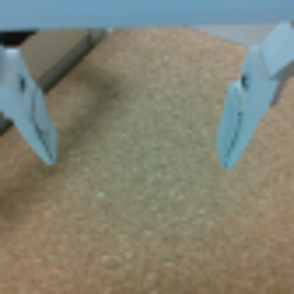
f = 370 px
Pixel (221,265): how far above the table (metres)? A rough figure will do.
0.00 meters
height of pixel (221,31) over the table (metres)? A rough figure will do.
0.00 meters
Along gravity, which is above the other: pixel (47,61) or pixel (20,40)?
pixel (20,40)
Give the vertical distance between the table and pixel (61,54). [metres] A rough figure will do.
0.02 meters
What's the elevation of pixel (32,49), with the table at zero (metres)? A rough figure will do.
0.05 meters
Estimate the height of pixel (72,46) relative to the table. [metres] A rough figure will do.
0.02 meters
